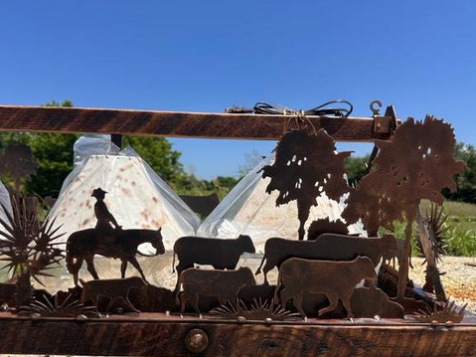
Relative to the camera, the metal tree cutout near (405,180) sits at a depth of 1.37 meters.
From where the picture was taken, the metal calf silhouette near (326,250) is about 1.35 meters away.
The real-world distance between the metal calf silhouette near (326,250) and the metal tree cutout near (405,180) is approximately 0.23 meters.
Between the palmetto fan cutout near (26,246) and the spot at pixel (368,311), the distance is 0.73 meters.
The distance of the spot at pixel (456,315) from the spot at pixel (83,325) is about 0.78 meters.
In camera coordinates, the palmetto fan cutout near (26,246) has a depth of 1.33 meters.
